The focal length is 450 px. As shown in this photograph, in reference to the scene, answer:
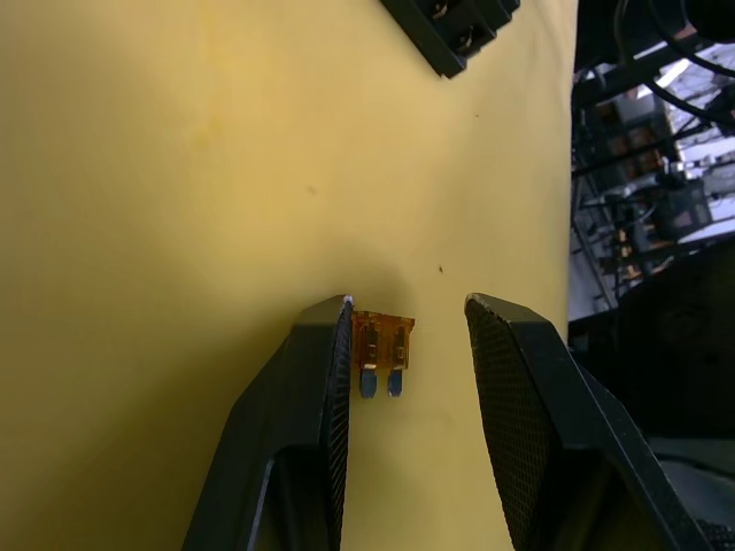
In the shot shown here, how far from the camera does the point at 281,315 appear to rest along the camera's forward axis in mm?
87

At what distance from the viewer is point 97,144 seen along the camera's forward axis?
0.228ft

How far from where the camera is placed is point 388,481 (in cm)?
9.3

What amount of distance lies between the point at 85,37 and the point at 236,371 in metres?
0.06

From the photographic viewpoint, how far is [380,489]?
9.0cm

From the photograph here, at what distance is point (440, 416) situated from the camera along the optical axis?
11.2 centimetres

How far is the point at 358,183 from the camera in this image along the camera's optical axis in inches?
4.46

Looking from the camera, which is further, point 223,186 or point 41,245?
point 223,186

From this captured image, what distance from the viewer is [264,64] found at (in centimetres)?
10.0

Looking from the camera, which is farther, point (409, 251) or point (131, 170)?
point (409, 251)

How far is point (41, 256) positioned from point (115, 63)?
0.116 ft

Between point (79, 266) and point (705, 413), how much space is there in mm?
276

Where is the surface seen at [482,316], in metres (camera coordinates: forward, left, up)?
(0.088, -0.022, -0.009)

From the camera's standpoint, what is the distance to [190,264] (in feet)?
0.25

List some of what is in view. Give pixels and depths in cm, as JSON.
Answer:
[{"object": "small amber-yellow plastic fuse", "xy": [384, 348], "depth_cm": 10.0}]

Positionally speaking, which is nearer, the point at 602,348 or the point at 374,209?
the point at 374,209

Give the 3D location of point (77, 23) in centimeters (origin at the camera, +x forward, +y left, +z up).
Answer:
(7.2, 4.6, 4.0)
